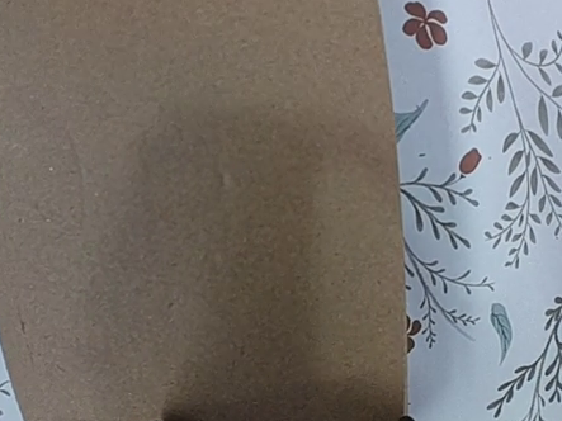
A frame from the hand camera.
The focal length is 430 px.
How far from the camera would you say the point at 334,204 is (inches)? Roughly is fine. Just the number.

4

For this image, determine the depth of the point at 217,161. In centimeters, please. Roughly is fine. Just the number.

9

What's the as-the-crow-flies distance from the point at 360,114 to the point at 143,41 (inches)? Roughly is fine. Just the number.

2

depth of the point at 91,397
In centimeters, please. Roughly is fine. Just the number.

10

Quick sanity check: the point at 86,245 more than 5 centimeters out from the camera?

yes

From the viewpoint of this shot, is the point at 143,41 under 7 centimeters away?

no

